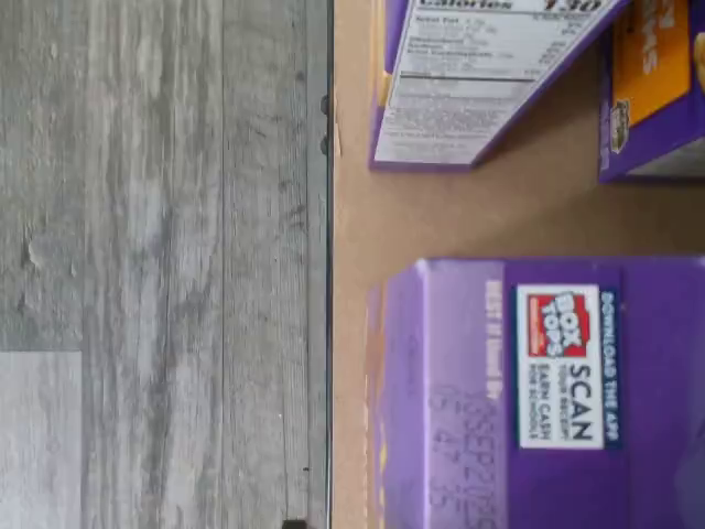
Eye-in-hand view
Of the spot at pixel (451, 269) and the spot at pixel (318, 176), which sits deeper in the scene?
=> The spot at pixel (318, 176) is further away.
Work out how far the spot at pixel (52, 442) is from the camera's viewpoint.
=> The camera is 36.2 cm from the spot at pixel (52, 442).
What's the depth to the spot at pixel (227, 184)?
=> I'd estimate 37.3 cm.
